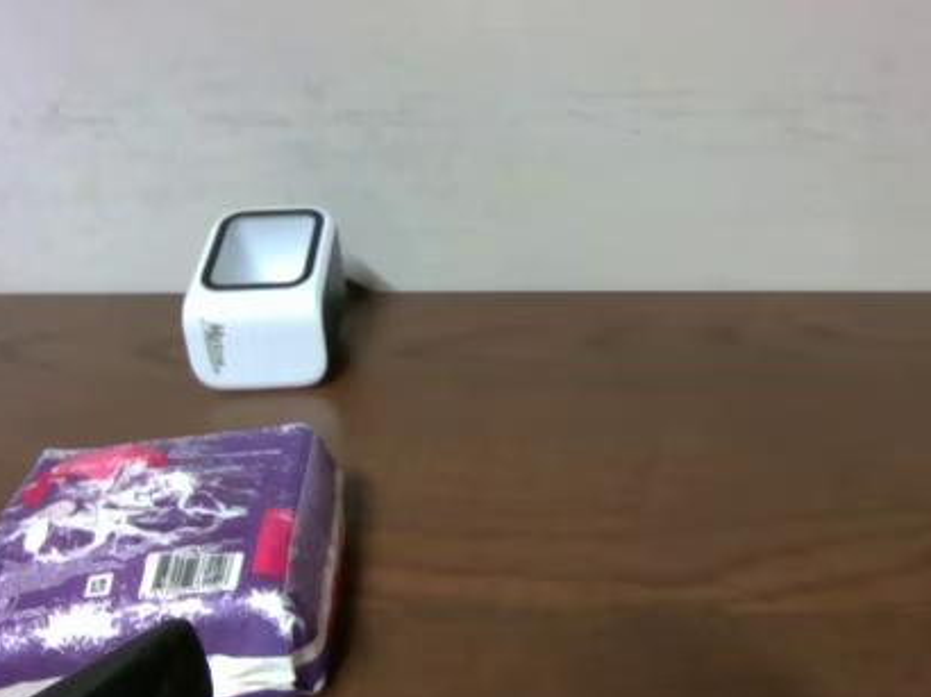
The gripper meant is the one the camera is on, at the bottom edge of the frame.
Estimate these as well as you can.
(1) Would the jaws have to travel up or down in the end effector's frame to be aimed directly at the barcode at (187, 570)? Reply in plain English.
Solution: Shift down.
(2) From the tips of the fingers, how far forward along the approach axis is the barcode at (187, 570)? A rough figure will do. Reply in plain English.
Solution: Around 14 cm to go.
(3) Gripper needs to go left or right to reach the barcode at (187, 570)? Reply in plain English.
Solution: For the barcode at (187, 570), it's left.
